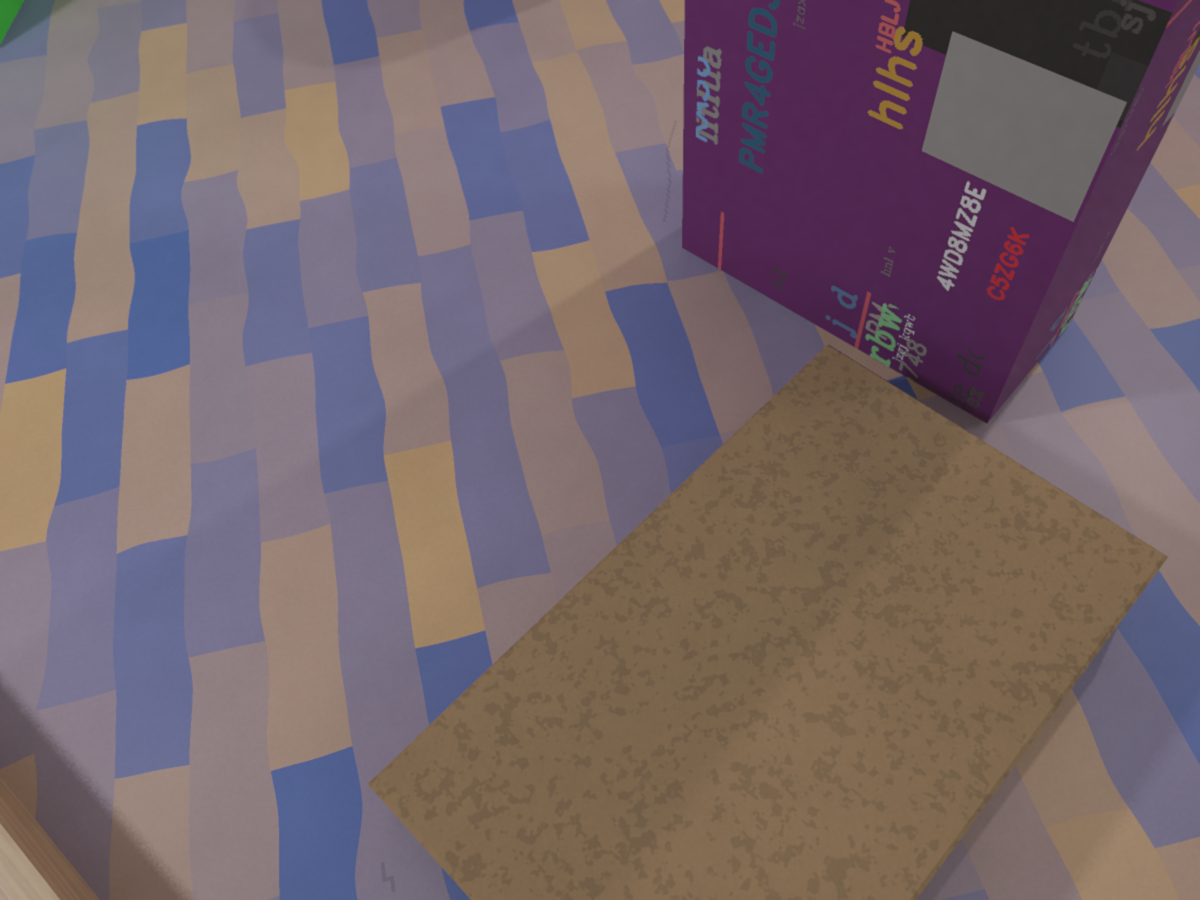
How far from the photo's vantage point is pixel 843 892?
16.6 cm

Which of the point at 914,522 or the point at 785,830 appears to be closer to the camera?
the point at 785,830

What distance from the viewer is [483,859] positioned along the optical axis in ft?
0.566

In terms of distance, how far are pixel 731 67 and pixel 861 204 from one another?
41 millimetres

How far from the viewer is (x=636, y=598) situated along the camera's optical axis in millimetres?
198

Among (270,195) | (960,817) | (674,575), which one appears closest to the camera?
(960,817)

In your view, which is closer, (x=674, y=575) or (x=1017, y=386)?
(x=674, y=575)

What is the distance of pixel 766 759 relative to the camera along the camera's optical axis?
0.179m

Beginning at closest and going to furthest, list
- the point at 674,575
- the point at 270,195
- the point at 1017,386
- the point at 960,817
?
the point at 960,817 → the point at 674,575 → the point at 1017,386 → the point at 270,195

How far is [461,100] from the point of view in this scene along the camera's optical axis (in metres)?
0.321

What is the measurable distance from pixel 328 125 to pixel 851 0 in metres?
0.187

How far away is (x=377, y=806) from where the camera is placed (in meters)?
0.199

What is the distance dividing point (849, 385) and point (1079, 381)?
0.066 m

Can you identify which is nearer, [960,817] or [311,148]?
[960,817]

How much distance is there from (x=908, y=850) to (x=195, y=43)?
1.095 ft

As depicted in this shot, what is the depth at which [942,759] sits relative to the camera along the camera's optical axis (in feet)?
0.581

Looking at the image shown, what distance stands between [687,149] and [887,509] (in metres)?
0.103

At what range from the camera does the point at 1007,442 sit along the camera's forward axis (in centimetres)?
23.7

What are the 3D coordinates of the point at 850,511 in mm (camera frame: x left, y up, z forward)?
(-51, -13, 206)

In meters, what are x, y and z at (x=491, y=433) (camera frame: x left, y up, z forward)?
(0.027, 0.004, 0.248)

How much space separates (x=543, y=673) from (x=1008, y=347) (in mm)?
122

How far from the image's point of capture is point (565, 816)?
17.6 centimetres

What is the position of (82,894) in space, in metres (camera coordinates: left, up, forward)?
(0.096, -0.082, 0.186)
